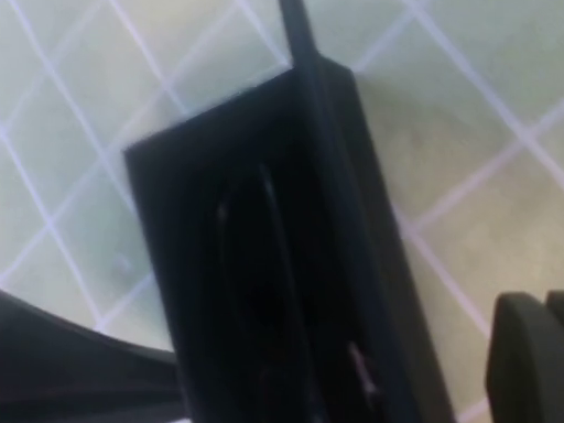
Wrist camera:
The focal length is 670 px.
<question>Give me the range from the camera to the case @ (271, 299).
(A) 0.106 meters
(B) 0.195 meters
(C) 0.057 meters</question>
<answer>B</answer>
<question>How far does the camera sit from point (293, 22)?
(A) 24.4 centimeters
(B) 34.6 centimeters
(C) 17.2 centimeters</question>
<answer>A</answer>
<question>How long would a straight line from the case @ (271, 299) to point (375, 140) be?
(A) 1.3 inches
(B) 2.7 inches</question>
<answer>B</answer>
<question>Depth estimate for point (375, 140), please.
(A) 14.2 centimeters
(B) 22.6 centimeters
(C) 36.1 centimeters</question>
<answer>B</answer>
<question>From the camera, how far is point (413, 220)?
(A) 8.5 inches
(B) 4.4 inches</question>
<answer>A</answer>
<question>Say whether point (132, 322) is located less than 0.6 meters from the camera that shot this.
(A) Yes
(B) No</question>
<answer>A</answer>
